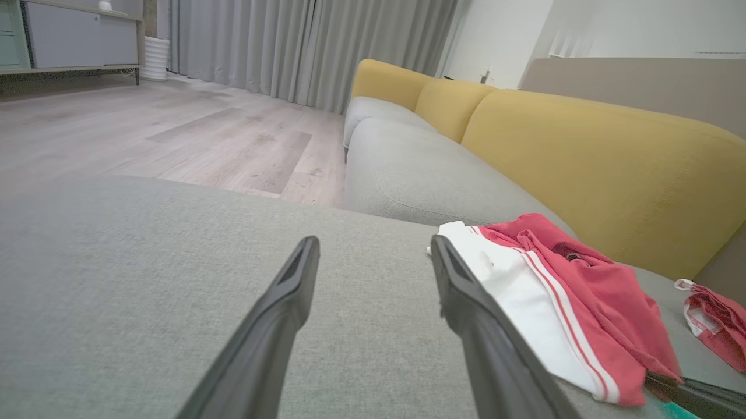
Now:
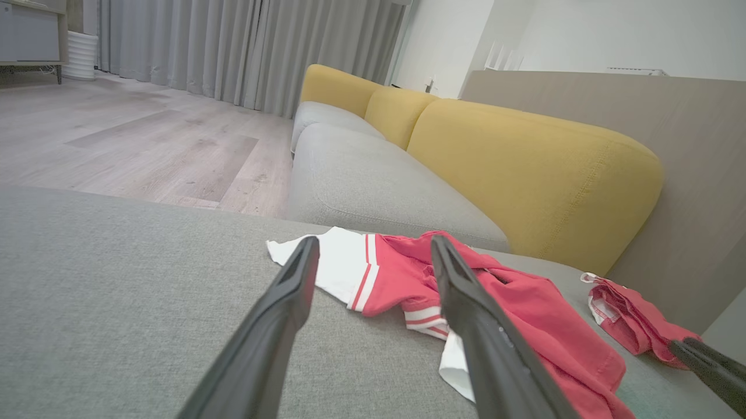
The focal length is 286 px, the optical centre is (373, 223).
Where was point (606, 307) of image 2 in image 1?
[706, 318]
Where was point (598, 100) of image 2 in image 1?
[686, 88]
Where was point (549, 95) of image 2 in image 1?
[626, 83]
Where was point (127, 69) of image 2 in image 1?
[194, 70]
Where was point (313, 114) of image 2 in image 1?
[366, 109]
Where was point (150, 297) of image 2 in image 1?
[262, 280]
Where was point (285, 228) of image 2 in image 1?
[362, 221]
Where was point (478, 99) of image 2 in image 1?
[542, 89]
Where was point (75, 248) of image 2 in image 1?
[190, 232]
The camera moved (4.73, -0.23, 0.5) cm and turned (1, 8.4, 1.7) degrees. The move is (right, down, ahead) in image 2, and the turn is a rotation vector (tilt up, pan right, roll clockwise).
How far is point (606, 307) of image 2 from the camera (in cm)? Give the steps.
In image 1: (706, 318)
Lens distortion: too large to triangulate
Depth ≈ 39.0 cm
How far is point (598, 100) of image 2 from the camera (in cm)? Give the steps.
In image 1: (686, 88)
Lens distortion: too large to triangulate
Depth ≈ 97.7 cm
